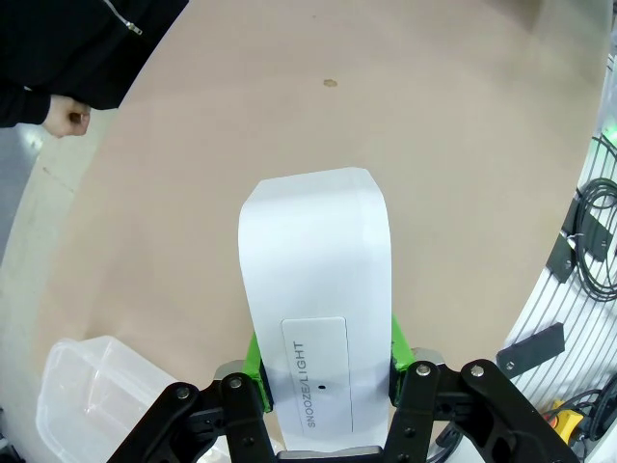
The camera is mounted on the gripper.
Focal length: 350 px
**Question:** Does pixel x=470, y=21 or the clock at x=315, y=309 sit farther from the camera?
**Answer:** pixel x=470, y=21

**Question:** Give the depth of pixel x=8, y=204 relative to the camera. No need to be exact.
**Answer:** 1365 mm

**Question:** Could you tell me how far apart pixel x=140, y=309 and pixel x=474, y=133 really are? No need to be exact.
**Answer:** 479 mm

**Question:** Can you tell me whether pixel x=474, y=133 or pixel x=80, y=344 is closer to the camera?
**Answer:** pixel x=80, y=344

